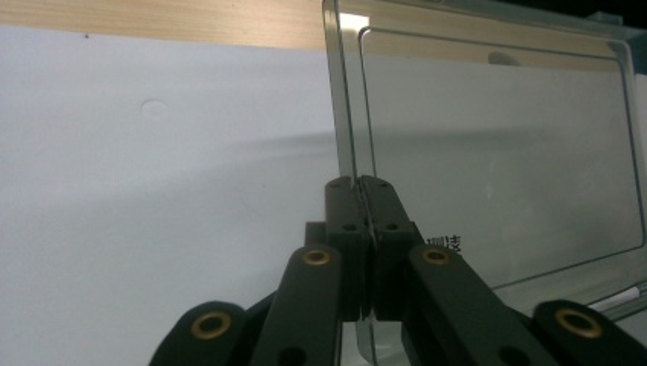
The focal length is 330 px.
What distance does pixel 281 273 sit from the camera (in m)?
0.142

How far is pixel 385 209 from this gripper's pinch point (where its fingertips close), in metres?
0.026

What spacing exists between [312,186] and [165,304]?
82 millimetres

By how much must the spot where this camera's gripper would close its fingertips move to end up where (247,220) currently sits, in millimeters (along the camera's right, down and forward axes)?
(-44, 9, 35)

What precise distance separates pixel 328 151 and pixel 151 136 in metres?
0.088

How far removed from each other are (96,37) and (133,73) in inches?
1.14

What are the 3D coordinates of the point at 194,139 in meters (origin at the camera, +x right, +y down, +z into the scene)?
(-0.062, -0.021, 0.159)

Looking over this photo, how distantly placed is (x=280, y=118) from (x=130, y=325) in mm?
118

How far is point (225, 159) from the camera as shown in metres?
0.159

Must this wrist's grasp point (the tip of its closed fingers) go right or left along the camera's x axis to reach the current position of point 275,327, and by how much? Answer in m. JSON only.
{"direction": "left", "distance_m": 0.017}

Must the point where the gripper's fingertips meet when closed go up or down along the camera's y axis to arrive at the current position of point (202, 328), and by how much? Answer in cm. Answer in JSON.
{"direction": "down", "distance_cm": 1.8}

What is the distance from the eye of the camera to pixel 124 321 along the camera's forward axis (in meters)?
0.116

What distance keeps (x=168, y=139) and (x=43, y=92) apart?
56mm

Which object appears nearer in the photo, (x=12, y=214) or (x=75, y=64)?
(x=12, y=214)

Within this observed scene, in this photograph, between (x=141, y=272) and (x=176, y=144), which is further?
(x=176, y=144)

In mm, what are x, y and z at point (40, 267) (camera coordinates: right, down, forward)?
(-100, 30, 115)

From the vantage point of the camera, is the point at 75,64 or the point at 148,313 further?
the point at 75,64

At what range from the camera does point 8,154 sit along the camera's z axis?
0.129 meters

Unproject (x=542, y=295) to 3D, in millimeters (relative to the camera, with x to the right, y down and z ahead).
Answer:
(116, 60, 175)

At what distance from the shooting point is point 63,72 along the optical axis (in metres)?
0.153

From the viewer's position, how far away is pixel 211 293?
12.9cm

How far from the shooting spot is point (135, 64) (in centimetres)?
16.8

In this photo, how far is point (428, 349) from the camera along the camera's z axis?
0.065 m

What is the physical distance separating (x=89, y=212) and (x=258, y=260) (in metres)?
0.069

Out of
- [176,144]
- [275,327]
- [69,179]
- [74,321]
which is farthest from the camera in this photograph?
[176,144]

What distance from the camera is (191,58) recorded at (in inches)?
7.17

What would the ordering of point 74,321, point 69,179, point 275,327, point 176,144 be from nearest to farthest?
point 275,327 < point 74,321 < point 69,179 < point 176,144
